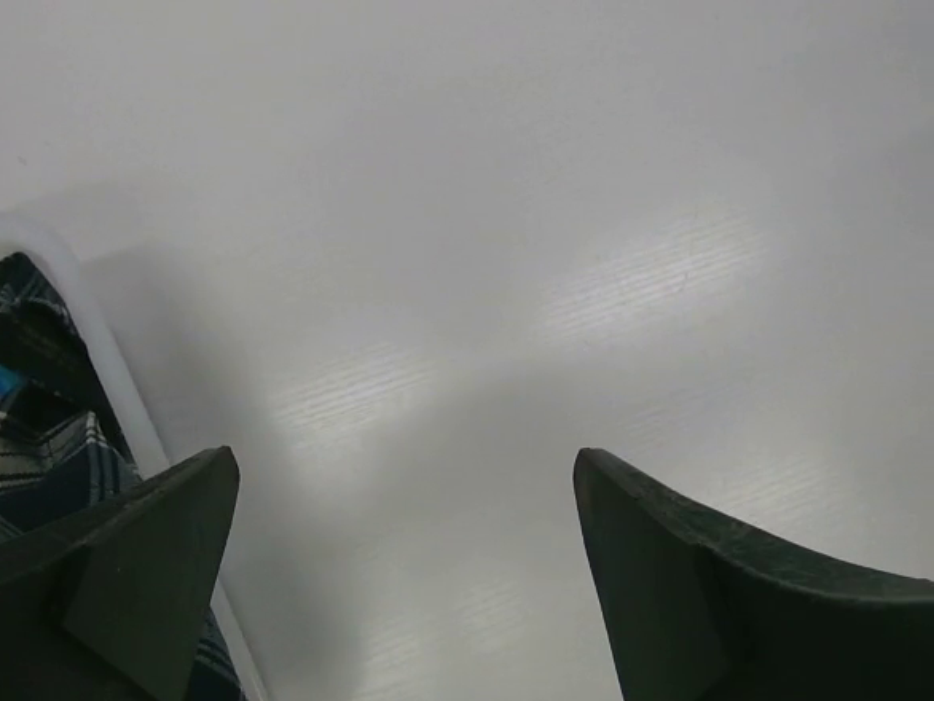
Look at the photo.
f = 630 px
The off-center distance of the cloth at (39, 454) from the gripper centerline is 6.3 inches to the left.
The along-axis distance from the fingertips to the cloth at (39, 454) works out to 2.5 inches.
